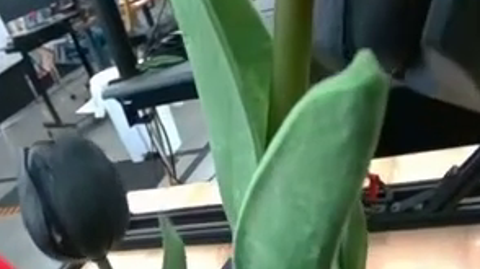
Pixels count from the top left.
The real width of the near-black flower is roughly 0.035 metres.
